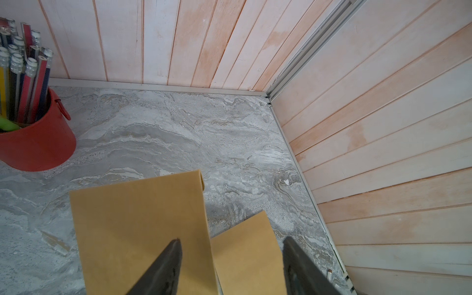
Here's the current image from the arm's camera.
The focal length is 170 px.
[INFO] the red pencil bucket at (36, 148) offset from gripper (L/R): 10.5 inches to the left
[INFO] the red pencil bucket at (36, 148) forward distance from tips along the gripper's pointing direction: 5.6 inches
